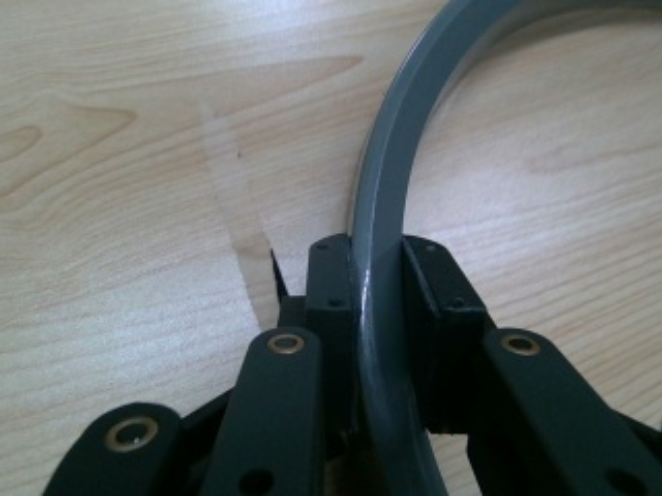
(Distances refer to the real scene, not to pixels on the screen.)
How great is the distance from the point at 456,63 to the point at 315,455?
88 millimetres

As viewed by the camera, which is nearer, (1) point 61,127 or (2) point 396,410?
(2) point 396,410

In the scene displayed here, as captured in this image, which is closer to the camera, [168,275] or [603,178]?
[168,275]

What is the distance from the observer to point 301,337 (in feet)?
0.235

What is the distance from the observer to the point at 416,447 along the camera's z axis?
0.255ft

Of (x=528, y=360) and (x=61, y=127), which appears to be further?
(x=61, y=127)

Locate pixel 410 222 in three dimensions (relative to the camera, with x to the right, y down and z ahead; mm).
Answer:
(23, -7, 127)

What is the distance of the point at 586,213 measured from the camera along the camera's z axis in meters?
0.134

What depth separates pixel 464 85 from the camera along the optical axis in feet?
0.477

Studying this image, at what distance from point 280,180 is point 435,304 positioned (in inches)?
2.72

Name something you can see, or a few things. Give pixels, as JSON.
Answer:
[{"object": "grey ring", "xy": [383, 207]}]

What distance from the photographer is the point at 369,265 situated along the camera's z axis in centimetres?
8.7

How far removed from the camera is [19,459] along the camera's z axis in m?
0.099

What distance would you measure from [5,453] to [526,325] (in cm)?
12.9

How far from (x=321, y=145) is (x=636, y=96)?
0.111m

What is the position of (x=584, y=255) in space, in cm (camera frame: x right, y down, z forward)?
(7.4, 0.2, 12.9)

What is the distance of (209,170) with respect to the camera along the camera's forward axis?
0.127m

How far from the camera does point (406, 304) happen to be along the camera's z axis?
8.5 cm
